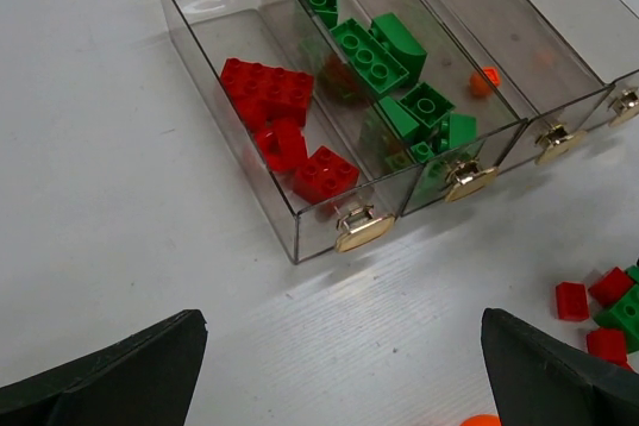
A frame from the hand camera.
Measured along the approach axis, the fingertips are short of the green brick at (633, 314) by 8.0 centimetres.
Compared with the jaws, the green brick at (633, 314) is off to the right.
